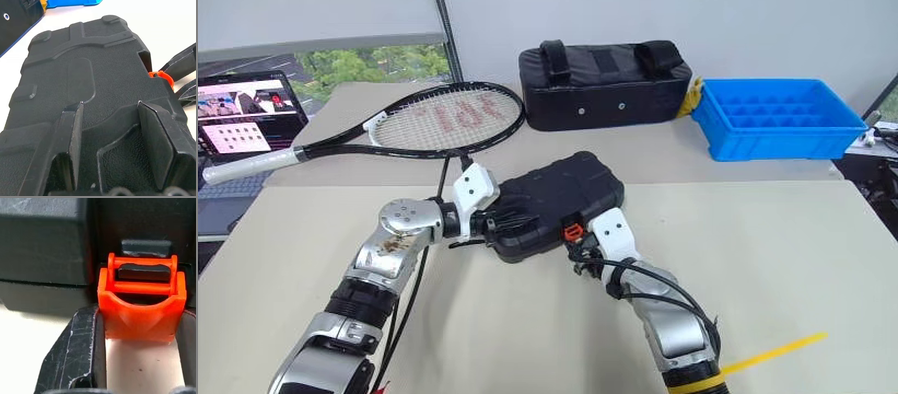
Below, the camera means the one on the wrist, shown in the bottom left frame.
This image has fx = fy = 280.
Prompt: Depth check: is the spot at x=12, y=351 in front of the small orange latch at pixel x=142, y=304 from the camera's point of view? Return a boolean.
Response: false

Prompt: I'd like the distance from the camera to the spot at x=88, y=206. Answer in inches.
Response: 3.2 inches

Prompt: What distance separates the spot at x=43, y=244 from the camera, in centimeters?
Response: 8.5 centimeters

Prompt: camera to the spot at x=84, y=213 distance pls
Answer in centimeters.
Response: 7.8 centimeters

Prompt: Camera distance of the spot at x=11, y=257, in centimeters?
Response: 9.2 centimeters

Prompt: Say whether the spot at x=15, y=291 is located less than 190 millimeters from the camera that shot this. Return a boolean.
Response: true

